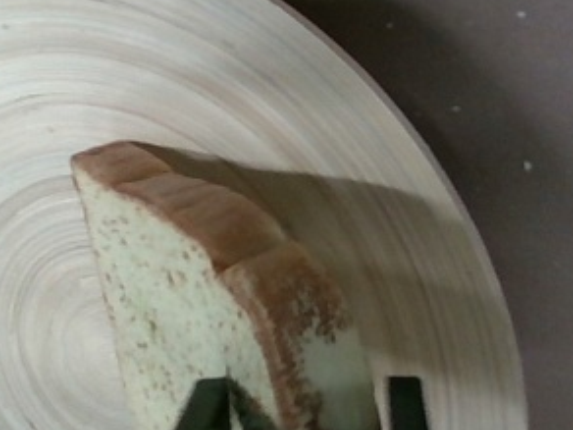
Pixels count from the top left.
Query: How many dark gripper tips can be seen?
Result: There are two dark gripper tips.
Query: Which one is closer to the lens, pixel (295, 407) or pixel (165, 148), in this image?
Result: Pixel (295, 407).
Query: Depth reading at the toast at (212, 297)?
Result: 6.1 inches.
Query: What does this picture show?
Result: A piece of bread with a brown crust sits on a round, pale plate with a ringed pattern, with dark gripper tips at the bottom edge.
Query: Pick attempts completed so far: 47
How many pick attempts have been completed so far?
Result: 47 pick attempts
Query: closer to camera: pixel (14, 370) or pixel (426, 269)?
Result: Pixel (426, 269).
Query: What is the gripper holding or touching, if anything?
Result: It seems to be at the slice of bread
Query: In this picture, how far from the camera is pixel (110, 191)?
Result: 7.8 inches.
